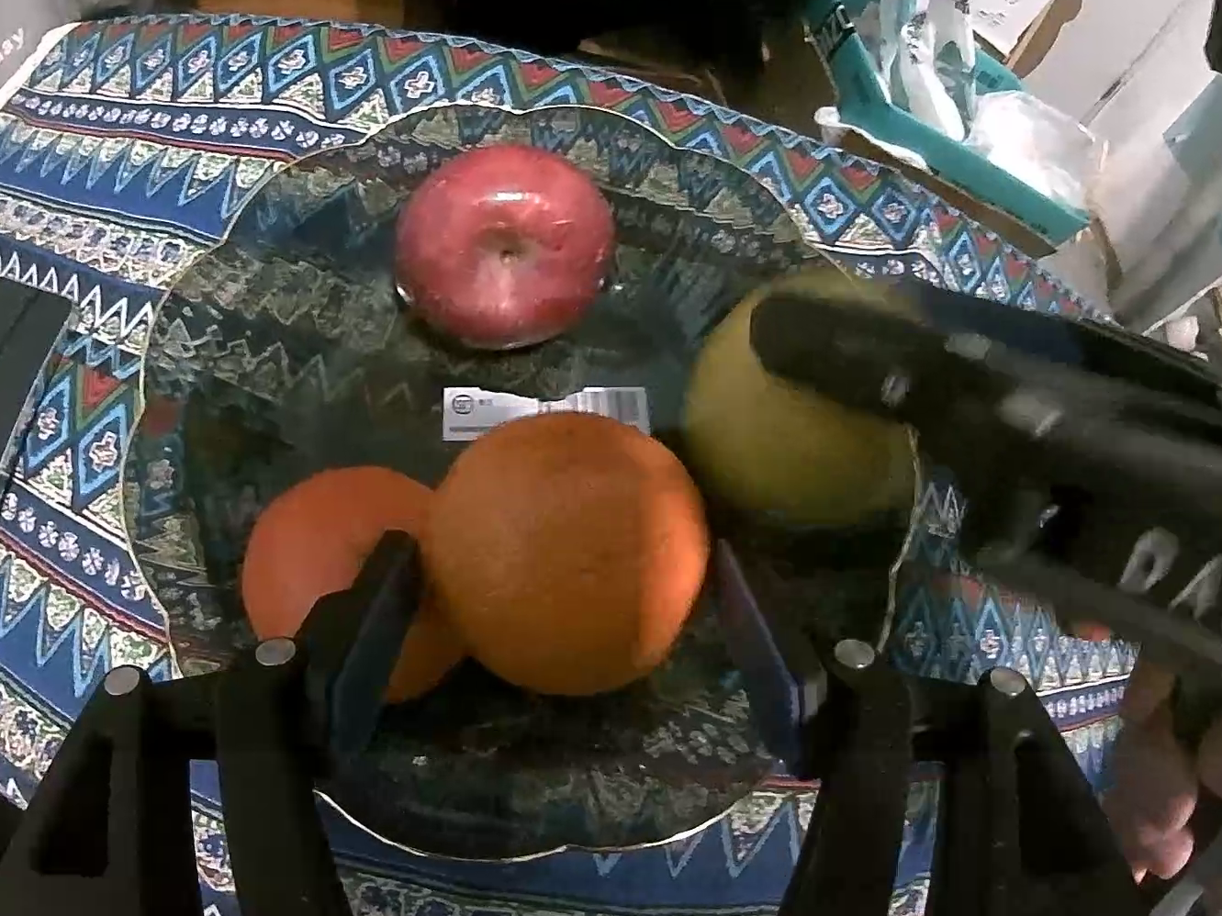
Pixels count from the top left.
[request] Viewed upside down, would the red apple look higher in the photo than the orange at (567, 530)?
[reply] no
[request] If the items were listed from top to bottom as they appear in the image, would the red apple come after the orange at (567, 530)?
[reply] no
